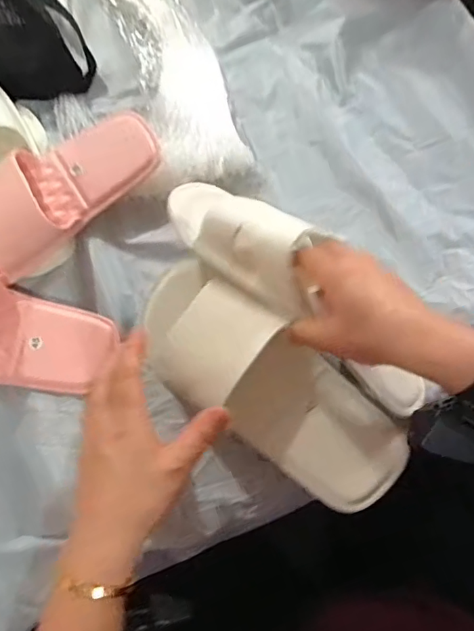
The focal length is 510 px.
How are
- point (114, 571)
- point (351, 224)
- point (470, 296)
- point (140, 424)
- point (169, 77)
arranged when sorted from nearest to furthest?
point (114, 571) < point (140, 424) < point (470, 296) < point (351, 224) < point (169, 77)

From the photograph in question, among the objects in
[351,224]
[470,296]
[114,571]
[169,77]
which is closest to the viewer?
[114,571]

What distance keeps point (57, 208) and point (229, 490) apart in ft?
1.051

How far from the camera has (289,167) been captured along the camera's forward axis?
0.571m

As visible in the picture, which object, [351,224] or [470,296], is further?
[351,224]

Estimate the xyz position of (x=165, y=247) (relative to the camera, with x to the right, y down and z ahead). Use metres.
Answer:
(-0.072, -0.067, 0.548)

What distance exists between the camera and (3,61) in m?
0.594

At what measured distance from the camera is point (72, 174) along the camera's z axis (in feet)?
1.763

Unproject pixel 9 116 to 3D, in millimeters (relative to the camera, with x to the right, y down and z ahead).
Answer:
(-225, -193, 561)

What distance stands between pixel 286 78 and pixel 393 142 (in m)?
0.142

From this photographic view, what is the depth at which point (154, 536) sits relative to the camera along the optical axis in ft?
1.432

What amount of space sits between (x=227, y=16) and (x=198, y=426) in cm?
51.9

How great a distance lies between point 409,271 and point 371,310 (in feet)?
0.577

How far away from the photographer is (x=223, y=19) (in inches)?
25.85

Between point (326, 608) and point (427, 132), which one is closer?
point (326, 608)

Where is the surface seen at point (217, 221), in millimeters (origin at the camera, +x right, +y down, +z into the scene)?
(-15, -76, 445)

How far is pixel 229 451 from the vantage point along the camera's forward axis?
1.506 ft

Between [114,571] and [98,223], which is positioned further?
[98,223]

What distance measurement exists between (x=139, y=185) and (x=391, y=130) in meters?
0.278

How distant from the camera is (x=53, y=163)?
0.544 m

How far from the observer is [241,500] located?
0.445 m

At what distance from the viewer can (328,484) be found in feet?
1.369

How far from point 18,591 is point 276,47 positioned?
626mm
